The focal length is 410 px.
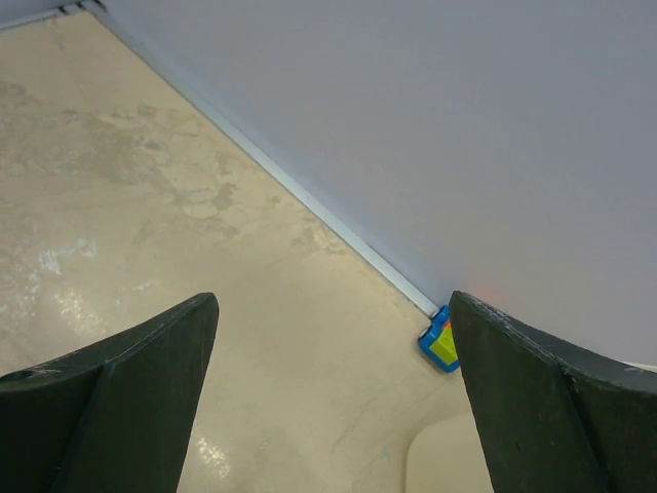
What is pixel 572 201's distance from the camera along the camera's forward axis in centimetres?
38.2

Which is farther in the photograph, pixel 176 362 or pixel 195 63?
pixel 195 63

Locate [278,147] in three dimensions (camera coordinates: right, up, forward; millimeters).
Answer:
(-86, 156, 598)

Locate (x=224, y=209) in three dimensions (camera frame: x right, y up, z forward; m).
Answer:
(-0.150, 0.059, 0.540)

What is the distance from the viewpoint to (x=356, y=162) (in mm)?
524

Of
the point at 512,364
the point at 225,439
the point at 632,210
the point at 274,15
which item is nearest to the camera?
the point at 512,364

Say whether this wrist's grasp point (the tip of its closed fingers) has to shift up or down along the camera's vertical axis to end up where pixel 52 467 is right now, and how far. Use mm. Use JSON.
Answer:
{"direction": "down", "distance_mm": 17}

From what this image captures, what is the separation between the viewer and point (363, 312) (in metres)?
0.530

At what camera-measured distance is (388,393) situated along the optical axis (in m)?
0.487

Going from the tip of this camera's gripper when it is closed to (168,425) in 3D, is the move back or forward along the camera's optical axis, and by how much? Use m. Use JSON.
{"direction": "back", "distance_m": 0.043}

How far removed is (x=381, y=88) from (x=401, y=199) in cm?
13.8

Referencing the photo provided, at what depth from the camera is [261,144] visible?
60.8cm

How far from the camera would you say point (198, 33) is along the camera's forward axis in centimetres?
56.5

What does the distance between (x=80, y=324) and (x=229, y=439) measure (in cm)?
19.8

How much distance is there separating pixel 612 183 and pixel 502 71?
138 mm

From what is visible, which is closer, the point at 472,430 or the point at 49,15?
the point at 472,430

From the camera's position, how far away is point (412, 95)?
42.1 centimetres

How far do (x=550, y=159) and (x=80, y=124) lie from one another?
573mm

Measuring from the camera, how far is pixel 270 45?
49.9cm

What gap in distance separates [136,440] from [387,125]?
0.430 metres

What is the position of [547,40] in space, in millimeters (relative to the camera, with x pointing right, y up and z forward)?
(170, 171, 321)

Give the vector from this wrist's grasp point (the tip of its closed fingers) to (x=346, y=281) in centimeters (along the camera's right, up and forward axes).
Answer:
(1.5, -2.1, 39.6)

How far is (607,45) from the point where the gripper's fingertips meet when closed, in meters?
0.308

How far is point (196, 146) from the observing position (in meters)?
0.576

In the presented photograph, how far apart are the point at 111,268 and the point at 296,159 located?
28.4 cm

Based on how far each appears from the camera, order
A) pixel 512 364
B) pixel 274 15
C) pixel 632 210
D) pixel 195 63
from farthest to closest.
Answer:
1. pixel 195 63
2. pixel 274 15
3. pixel 632 210
4. pixel 512 364

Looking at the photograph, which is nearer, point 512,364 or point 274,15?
point 512,364
